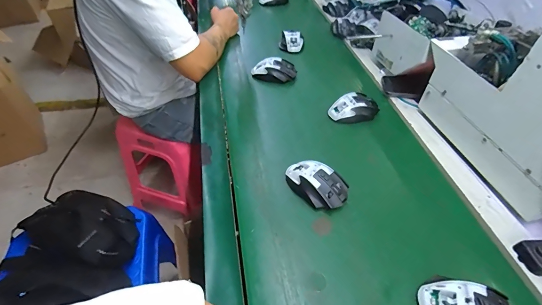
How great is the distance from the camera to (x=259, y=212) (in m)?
0.505

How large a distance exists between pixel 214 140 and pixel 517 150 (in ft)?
1.769

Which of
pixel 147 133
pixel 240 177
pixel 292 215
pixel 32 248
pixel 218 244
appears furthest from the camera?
pixel 147 133

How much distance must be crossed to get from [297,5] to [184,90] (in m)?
0.791

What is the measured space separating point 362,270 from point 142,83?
0.779 metres

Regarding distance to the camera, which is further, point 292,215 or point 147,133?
point 147,133

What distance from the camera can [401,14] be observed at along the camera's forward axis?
96.6 cm

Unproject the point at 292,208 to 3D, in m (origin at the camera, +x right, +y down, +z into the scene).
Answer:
(0.037, 0.095, 0.510)

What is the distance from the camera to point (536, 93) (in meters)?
0.457

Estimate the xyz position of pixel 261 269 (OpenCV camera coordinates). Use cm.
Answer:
(-1.4, 17.2, 43.9)

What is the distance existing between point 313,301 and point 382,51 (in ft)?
2.204

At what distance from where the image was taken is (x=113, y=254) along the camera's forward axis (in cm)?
62.9

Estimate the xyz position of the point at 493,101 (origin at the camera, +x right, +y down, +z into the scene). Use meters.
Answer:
(0.388, -0.088, 0.522)

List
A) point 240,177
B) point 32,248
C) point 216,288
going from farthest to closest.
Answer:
1. point 32,248
2. point 240,177
3. point 216,288

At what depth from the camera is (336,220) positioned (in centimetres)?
49.4

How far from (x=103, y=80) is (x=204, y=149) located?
50.5 cm

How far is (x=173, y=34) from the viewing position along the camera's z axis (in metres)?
0.688

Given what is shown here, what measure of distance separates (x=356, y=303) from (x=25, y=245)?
0.686m

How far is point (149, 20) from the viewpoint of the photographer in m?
0.649

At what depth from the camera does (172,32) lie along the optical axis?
68.5 centimetres

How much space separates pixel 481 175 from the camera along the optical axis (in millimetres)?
568

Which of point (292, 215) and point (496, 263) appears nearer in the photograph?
point (292, 215)
